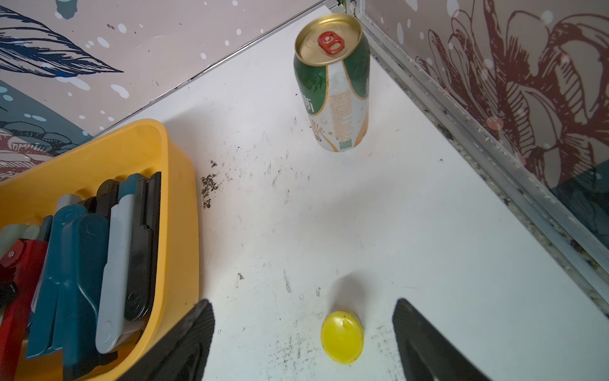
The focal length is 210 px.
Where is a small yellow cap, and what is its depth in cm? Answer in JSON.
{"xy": [342, 336], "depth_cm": 16.4}
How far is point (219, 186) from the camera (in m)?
0.288
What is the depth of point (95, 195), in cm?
31.8
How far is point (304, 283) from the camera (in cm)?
21.8
